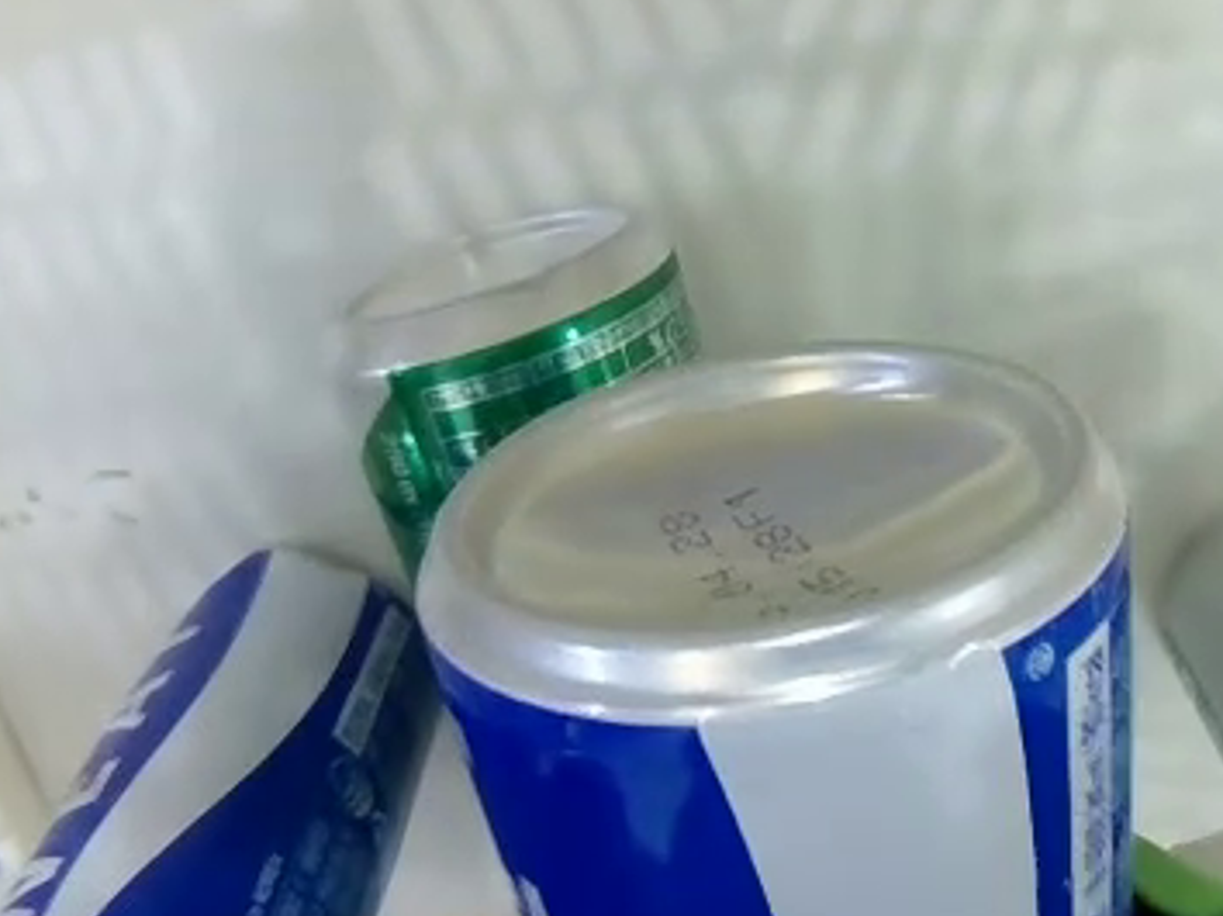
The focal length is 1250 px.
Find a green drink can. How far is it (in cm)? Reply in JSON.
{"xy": [530, 312], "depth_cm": 15.7}
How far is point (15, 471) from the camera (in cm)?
20.9
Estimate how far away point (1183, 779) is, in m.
0.244
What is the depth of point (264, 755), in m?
0.166
